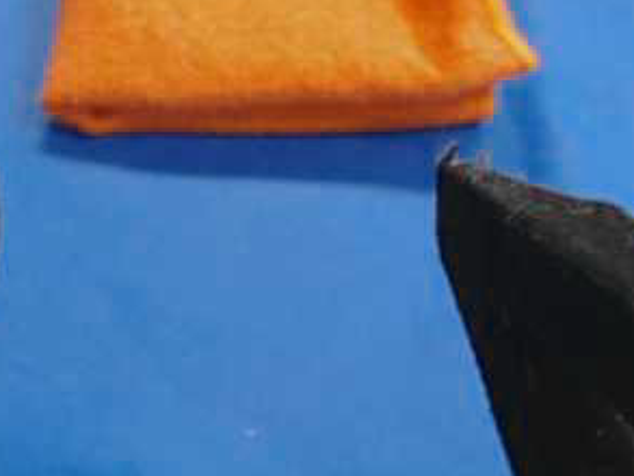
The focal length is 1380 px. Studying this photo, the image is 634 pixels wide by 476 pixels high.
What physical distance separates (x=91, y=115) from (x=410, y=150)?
101mm

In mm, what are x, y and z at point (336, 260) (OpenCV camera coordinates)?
(6, 7, 408)

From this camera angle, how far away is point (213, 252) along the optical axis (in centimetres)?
40.6

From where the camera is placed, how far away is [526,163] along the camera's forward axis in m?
0.43

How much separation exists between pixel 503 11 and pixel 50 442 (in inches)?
7.73

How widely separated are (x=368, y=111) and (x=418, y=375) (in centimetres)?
9.1

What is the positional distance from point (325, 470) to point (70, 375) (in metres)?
0.07

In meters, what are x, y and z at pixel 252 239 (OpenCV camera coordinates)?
(-0.019, 0.000, 0.411)

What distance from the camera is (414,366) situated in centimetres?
38.6

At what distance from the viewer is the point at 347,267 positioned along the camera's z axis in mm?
406

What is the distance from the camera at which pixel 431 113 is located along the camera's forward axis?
17.08 inches

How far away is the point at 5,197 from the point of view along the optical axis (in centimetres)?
41.4

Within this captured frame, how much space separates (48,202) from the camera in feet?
1.36

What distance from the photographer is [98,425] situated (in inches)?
14.45

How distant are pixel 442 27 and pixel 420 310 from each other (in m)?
0.10

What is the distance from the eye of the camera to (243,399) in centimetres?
37.6

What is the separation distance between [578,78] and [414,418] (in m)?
0.14

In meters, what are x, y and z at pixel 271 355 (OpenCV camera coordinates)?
(-0.013, 0.033, 0.385)
